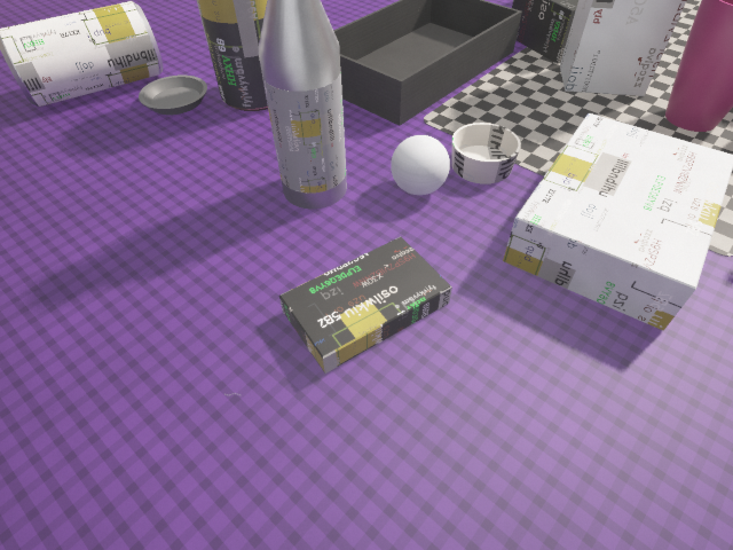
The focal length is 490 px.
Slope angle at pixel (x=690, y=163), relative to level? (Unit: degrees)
0
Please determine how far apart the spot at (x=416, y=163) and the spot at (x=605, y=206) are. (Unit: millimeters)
123
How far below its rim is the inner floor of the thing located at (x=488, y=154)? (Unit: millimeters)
19
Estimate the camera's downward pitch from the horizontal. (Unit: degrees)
49
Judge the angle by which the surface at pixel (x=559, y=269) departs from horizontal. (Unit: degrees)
90
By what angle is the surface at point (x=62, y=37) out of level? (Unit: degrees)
39
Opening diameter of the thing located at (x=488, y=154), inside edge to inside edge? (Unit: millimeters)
48
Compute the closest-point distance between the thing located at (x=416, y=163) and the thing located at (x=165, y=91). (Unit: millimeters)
204
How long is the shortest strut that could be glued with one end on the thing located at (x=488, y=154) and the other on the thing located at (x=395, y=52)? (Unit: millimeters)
60
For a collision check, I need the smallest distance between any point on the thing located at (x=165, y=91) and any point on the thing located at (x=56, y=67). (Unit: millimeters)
11
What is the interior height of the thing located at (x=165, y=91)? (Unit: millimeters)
8
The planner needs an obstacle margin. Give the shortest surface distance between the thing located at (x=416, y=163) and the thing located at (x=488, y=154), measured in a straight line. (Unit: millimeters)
12
